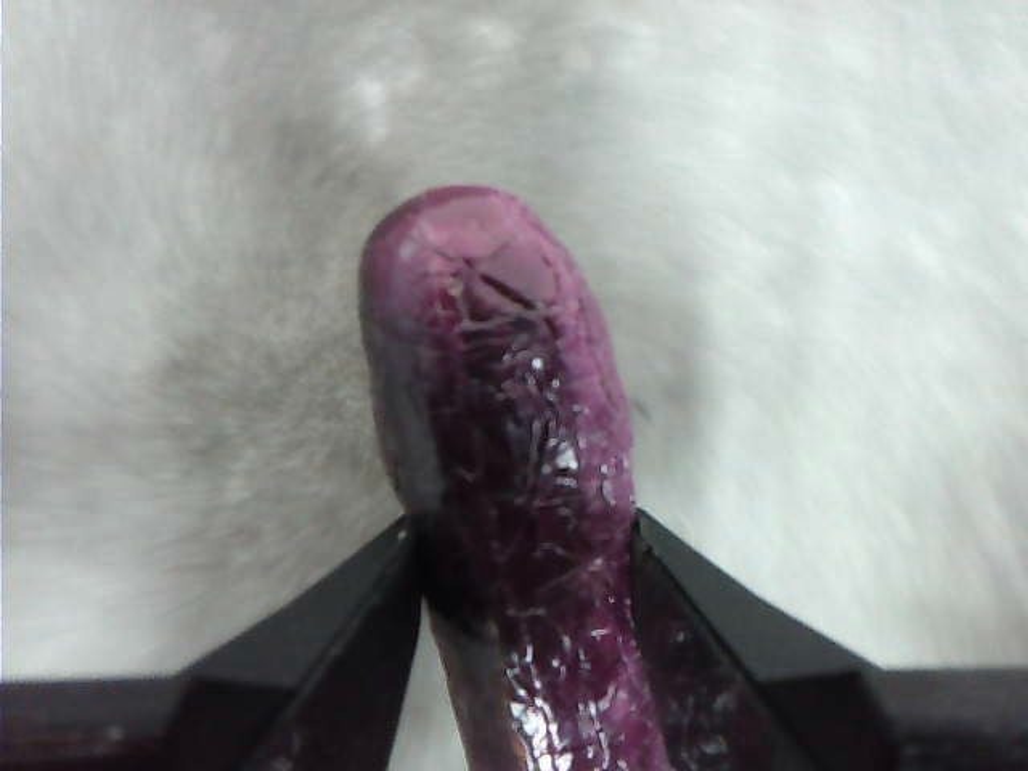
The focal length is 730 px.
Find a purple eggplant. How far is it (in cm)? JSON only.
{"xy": [501, 405], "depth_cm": 11.2}
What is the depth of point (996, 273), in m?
0.22
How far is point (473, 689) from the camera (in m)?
0.12
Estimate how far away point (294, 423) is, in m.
0.15
